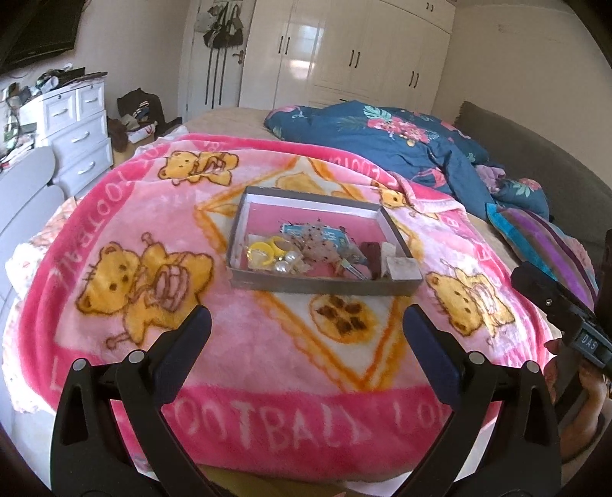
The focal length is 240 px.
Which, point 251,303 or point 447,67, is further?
point 447,67

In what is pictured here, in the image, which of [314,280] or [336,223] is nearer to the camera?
[314,280]

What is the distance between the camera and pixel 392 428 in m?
0.189

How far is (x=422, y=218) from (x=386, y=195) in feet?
0.386

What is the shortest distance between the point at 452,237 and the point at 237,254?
1.644ft

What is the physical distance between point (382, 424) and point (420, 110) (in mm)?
3251

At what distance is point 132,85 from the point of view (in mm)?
1361

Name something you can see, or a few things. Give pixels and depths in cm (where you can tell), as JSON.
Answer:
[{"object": "brown clip", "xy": [372, 255], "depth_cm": 39.1}, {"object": "shallow grey box", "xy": [318, 285], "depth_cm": 32.0}, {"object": "pink teddy-bear blanket", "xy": [153, 337]}, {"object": "striped pillow", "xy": [543, 245]}, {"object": "blue floral duvet", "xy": [402, 149], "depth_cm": 67.1}]

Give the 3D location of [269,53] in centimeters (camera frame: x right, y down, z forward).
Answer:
(-39.7, -206.2, 191.7)

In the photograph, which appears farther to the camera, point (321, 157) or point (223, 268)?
point (321, 157)

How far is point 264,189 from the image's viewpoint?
1.511 ft

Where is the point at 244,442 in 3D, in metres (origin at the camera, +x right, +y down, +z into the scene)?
(-0.056, 0.183, 0.154)

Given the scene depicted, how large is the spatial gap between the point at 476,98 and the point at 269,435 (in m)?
2.968

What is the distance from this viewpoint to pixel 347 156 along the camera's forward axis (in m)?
0.662

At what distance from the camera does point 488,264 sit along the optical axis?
475 millimetres

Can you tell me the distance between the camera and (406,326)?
0.102m

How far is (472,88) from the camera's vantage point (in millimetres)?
1673

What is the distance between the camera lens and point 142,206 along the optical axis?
37.9 centimetres
